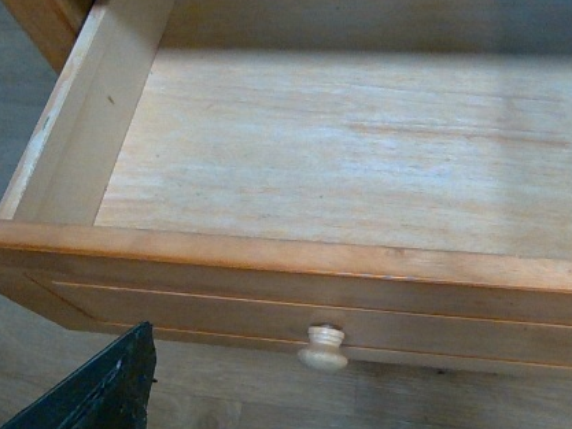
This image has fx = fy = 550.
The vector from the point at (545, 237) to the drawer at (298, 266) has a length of 172 mm.
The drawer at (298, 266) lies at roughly 211 mm from the camera.
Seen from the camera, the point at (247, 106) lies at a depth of 383 mm.
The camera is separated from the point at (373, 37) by 395 mm.
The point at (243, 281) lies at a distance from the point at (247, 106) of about 185 mm.
